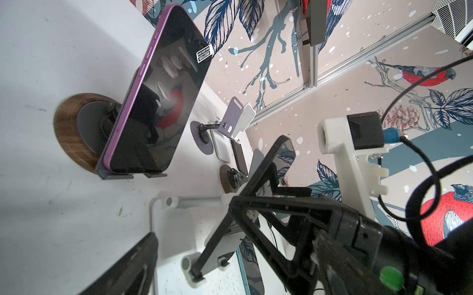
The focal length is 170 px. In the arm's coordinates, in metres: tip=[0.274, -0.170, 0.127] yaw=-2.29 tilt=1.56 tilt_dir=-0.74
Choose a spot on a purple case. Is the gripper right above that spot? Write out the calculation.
Purple case: at (130, 98)
Spot straight below the gripper: (99, 293)
Offset right in the image ~ -0.092 m, after correcting for the viewing angle (in raw pixels, the point is right of the landing spot)
Offset up in the image ~ 0.073 m
Image right, in the arm's axes = (cos(yaw), sin(yaw)) = (cos(-2.29), sin(-2.29)) = (-0.659, -0.752)
Image up, in the arm's axes = (-sin(yaw), cos(yaw)) = (0.752, -0.659)
Move = offset right * image right + offset up * image up = -0.092 * (-0.659, -0.752) + 0.073 * (0.752, -0.659) = (0.116, 0.021) m
Target = tip + move = (0.274, -0.170) + (0.116, 0.021) = (0.390, -0.149) m
Distance to move = sqrt(0.116**2 + 0.021**2) = 0.118 m
Lined up (within 0.02 m)? 0.118 >= 0.02, so no
